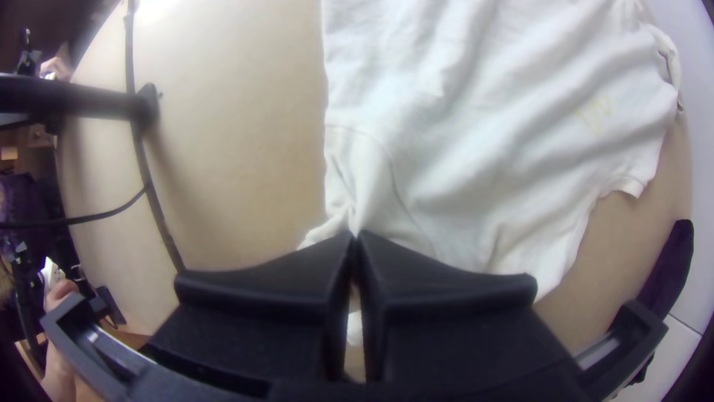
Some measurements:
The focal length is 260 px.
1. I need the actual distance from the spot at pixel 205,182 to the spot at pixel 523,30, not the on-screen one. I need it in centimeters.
26.9 centimeters
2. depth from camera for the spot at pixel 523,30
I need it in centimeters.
12.3 centimeters
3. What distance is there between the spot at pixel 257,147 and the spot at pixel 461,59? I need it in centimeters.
15.4 centimeters
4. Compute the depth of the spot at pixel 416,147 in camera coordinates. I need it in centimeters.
13.1 centimeters
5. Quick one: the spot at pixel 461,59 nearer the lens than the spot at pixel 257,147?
Yes
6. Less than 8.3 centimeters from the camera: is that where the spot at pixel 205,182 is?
No
